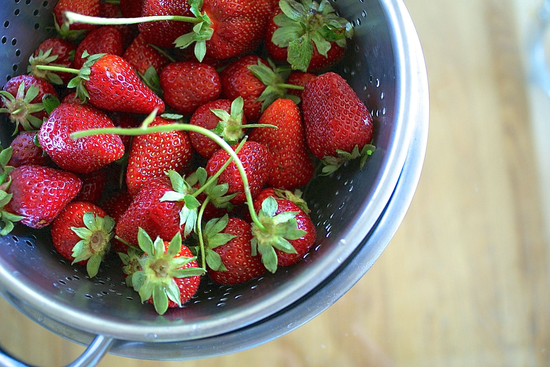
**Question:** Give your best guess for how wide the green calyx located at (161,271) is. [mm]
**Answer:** 33 millimetres

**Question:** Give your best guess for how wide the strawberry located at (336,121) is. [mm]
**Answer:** 30 millimetres

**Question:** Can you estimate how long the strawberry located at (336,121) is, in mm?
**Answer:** 47 millimetres

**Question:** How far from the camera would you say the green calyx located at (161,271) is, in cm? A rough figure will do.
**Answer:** 28 centimetres

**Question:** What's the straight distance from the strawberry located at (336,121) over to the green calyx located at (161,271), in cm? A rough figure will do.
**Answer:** 10 centimetres

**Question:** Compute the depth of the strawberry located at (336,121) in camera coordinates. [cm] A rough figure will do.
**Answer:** 30 centimetres

